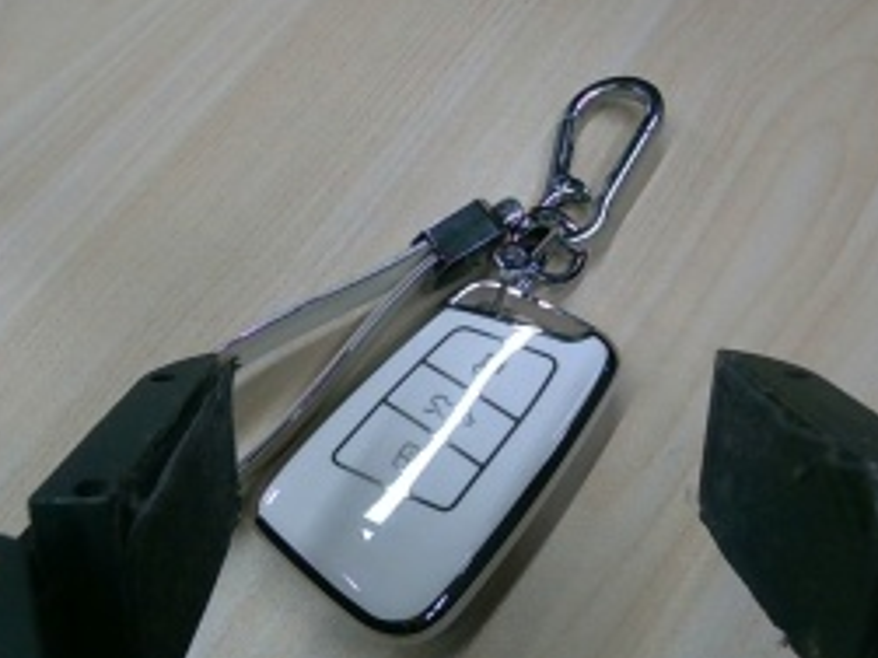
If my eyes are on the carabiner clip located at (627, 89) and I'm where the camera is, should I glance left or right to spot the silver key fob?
left

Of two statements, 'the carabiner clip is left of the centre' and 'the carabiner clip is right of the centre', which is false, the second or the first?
the first

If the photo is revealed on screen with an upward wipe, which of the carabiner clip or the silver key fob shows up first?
the silver key fob

